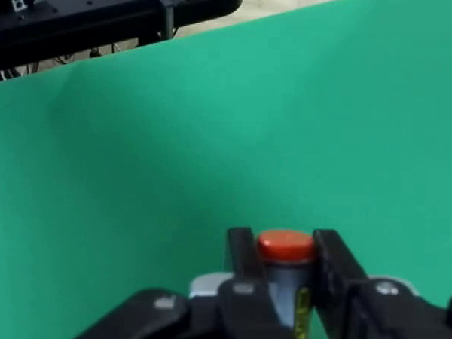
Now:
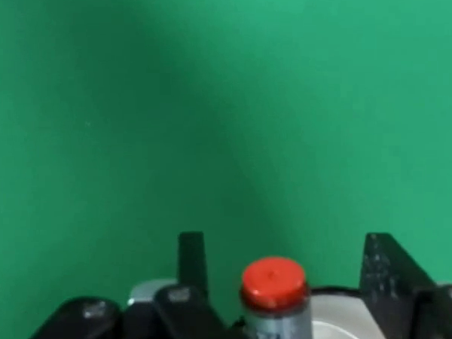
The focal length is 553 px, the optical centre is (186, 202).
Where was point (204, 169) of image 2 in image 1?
[174, 271]
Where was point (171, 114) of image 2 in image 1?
[148, 228]
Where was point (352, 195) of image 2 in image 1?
hidden
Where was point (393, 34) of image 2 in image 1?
[346, 150]
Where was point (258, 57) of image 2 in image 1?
[224, 178]
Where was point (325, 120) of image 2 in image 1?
[283, 225]
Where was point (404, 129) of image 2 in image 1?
[357, 227]
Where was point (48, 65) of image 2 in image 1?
[52, 197]
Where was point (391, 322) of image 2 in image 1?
on the gripper
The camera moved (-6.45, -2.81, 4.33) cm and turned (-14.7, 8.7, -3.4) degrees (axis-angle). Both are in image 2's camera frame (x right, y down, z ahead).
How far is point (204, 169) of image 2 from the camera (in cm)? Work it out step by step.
Same point in image 1: (174, 271)
Lens distortion: small
Without the rotation = (174, 271) rotated by (14.7, -8.7, 3.4) degrees = (89, 125)
Disparity in x = 89 − 204 = -115 px
Pixels from centre = 89 − 186 = -97 px
Depth = (focal length × move right − pixels from centre × move ahead) / disparity = (553 × (-6.45) − (-97) × 4.33) / (-115) = (-3566.85 − (-420.01)) / (-115) = -3146.84 / (-115) = 27.4 cm
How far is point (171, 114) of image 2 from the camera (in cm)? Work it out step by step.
Same point in image 1: (148, 228)
Lens distortion: small
Without the rotation = (148, 228) rotated by (14.7, -8.7, 3.4) degrees = (63, 78)
Disparity in x = 63 − 171 = -108 px
Pixels from centre = 63 − 186 = -123 px
Depth = (focal length × move right − pixels from centre × move ahead) / disparity = (553 × (-6.45) − (-123) × 4.33) / (-108) = (-3566.85 − (-532.59)) / (-108) = -3034.26 / (-108) = 28.1 cm
